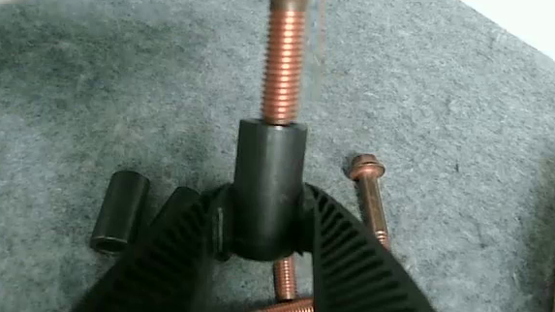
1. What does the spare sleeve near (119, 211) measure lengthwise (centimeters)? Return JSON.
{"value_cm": 3.6}
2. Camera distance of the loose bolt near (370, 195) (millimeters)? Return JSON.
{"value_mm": 235}
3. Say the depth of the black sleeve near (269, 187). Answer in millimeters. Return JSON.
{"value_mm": 117}
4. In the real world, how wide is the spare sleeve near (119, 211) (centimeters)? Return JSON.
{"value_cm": 1.9}
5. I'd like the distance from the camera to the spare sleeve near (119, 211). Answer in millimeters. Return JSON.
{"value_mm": 187}
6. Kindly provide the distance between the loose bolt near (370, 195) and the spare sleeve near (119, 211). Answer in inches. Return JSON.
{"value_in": 5.0}
